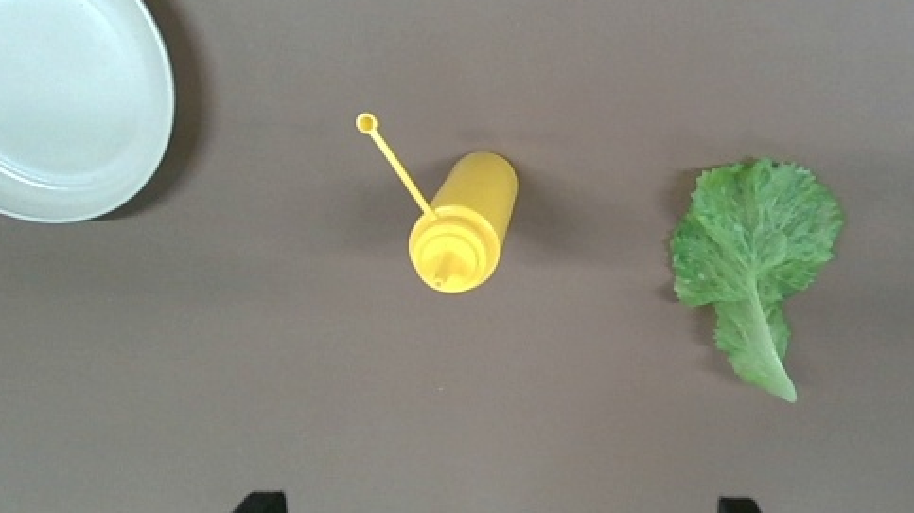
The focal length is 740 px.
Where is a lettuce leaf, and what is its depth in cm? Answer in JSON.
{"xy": [752, 243], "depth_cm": 50.1}
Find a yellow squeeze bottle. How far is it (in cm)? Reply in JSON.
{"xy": [458, 235], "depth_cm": 37.0}
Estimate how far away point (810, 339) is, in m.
0.548
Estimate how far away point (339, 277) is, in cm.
53.8
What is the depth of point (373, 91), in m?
0.494
